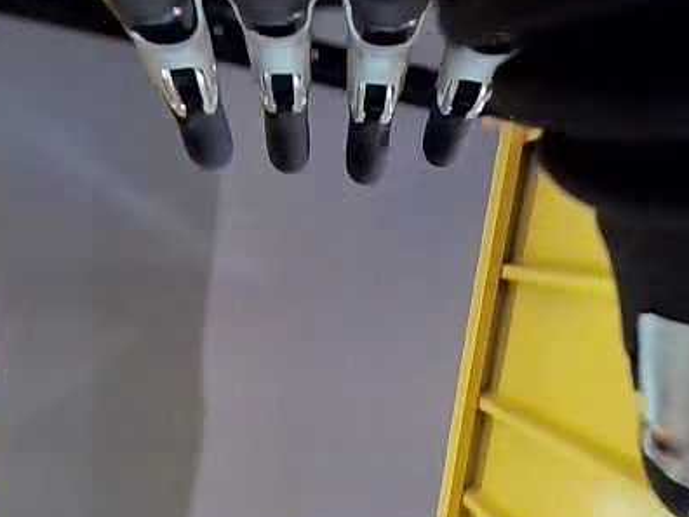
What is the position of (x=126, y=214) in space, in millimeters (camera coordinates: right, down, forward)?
(-332, -64, 828)

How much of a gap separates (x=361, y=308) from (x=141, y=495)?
0.499m

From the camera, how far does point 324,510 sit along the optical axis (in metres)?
0.974

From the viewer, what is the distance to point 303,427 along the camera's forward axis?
3.117 ft

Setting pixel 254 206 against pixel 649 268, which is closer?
pixel 649 268

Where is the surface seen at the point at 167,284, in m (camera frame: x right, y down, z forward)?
(-0.283, 0.042, 0.855)

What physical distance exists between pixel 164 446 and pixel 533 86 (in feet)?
2.972

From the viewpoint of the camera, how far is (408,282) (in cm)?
99.3

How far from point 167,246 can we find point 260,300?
171 mm

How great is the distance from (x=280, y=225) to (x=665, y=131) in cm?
83.6

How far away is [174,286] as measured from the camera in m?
0.858

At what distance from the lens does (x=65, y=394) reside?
814 millimetres

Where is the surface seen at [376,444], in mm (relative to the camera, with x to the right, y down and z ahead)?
(61, 358, 1000)

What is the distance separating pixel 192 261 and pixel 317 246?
0.693 feet

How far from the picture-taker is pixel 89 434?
82.9 cm

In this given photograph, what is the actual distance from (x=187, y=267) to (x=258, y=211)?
146 mm

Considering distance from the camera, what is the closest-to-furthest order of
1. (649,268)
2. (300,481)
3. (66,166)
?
(649,268) → (66,166) → (300,481)

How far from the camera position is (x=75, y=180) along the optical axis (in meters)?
0.803

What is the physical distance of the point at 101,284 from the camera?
823 millimetres

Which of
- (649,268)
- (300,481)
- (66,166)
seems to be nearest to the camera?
(649,268)

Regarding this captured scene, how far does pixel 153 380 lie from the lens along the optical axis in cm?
85.7

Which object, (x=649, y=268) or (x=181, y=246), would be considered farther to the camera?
(x=181, y=246)

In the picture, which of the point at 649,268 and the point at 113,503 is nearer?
the point at 649,268
